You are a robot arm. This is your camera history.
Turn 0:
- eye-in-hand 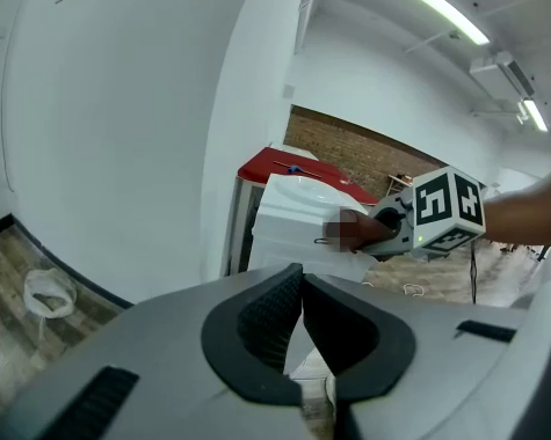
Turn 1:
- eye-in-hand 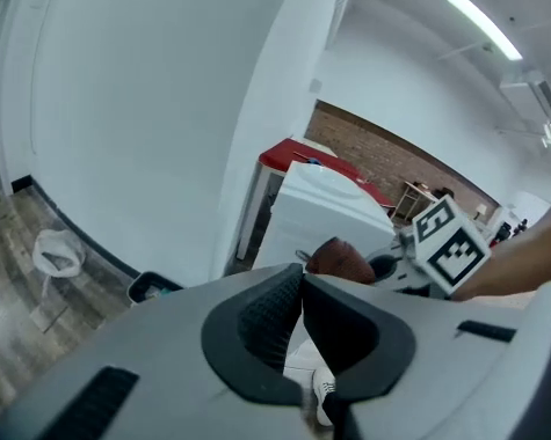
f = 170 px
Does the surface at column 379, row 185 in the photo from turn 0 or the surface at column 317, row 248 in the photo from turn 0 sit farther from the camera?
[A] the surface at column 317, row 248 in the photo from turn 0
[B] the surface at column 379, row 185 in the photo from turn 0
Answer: B
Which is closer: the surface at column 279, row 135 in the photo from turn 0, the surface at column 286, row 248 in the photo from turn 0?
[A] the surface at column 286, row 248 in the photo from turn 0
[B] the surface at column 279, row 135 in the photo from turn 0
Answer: A
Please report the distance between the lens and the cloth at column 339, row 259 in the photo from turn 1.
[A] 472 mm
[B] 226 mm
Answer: B
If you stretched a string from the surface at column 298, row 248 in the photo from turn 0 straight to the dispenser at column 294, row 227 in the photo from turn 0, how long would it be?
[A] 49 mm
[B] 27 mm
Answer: A
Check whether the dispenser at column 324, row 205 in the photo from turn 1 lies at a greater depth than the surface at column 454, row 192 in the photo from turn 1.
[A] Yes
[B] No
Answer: B
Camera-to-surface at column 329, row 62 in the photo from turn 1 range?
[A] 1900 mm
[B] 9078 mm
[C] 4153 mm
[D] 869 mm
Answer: A
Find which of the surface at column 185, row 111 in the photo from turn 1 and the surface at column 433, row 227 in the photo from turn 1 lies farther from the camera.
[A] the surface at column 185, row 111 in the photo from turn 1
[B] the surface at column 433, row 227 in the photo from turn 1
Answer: A
